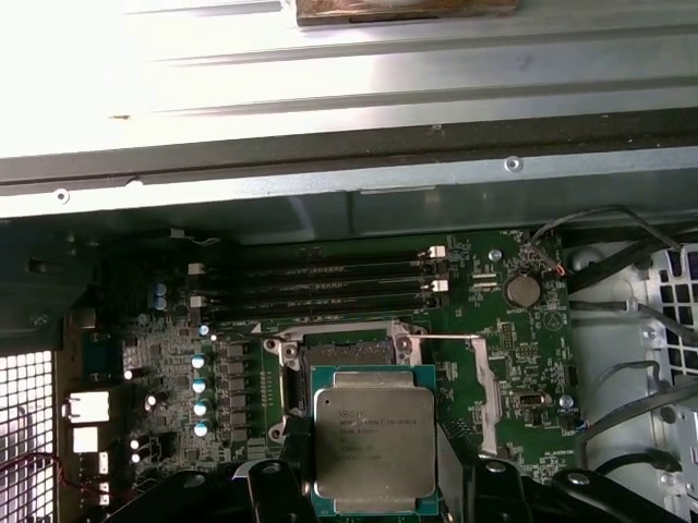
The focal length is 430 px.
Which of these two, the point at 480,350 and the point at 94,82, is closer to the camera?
the point at 480,350

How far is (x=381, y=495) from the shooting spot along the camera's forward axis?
148 mm

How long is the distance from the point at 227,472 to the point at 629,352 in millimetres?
271

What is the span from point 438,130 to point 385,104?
0.603 feet

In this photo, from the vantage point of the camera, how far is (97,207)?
0.131 metres

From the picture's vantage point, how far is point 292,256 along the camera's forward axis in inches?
10.94

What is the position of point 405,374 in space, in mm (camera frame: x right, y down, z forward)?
(20, 39, 155)

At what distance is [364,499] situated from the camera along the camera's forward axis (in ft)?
0.488

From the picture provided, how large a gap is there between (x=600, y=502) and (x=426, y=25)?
307mm

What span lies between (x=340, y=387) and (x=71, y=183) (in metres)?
0.109

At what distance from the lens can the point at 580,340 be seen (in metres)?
0.284

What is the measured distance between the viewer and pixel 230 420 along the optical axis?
26.5cm

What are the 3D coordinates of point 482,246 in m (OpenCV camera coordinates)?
(0.086, -0.013, 0.277)

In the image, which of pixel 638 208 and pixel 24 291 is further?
pixel 638 208

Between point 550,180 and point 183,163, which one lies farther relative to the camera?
point 550,180

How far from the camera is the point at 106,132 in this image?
0.301 m

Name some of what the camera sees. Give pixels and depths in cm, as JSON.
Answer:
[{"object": "cpu", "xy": [376, 441], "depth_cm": 14.9}]

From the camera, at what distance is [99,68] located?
30.5 cm
